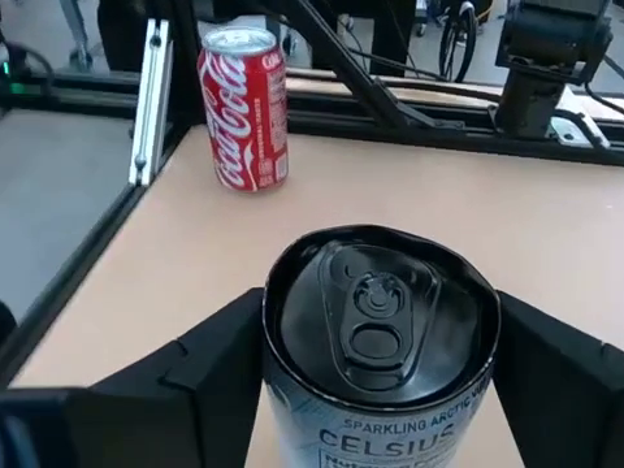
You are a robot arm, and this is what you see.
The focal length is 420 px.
Q1. Looking at the picture, what's the actual width of the black lid? Round it. Use a full sentence.
A1. The estimated width of the black lid is 0.05 m.

